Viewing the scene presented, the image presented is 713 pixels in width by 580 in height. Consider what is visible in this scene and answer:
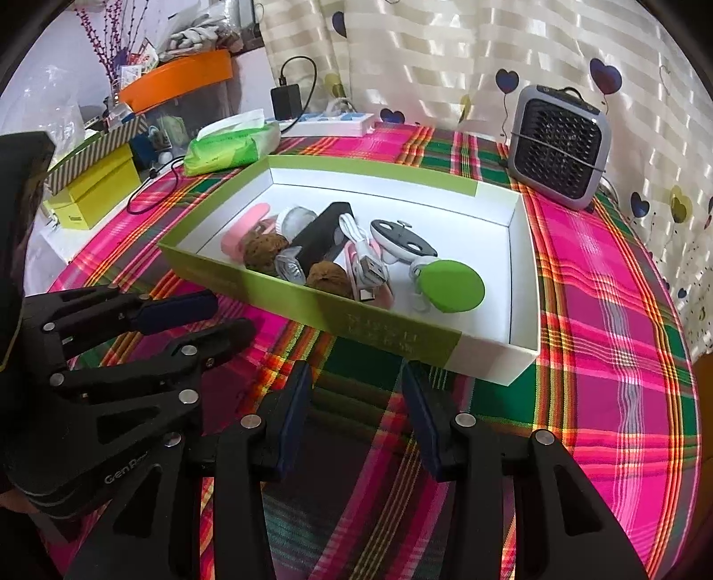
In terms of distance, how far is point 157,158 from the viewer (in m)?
0.439

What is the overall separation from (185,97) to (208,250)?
1.458 feet

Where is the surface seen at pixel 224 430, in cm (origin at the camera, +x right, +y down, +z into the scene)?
(-3.9, 3.9, 6.8)

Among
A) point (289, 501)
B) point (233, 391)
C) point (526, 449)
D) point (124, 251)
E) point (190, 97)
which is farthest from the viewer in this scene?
point (190, 97)

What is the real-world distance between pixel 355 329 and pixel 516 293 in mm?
103

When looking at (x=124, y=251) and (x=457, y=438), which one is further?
(x=124, y=251)

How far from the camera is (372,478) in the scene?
10.0 centimetres

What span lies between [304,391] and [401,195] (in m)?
0.186

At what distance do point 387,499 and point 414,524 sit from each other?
0.017m

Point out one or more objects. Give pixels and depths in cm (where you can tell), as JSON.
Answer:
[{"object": "white USB cable", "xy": [363, 263]}, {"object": "black flashlight", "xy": [319, 241], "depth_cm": 16.2}, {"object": "green-and-white cardboard box", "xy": [401, 333], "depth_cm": 11.9}, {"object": "grey mini heater", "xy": [559, 147], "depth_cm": 20.2}, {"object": "green round disc", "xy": [452, 283], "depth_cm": 12.7}, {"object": "green tissue pack", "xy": [232, 145], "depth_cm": 30.4}]

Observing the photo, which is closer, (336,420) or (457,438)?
(457,438)

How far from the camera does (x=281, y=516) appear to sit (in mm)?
88

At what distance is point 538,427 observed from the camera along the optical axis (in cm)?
10.5

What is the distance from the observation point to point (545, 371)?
0.406 feet

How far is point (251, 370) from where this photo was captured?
136mm

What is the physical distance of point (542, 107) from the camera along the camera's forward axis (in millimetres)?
187

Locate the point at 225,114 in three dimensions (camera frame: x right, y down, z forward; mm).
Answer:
(-300, -427, 476)

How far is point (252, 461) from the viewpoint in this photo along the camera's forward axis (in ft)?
0.205
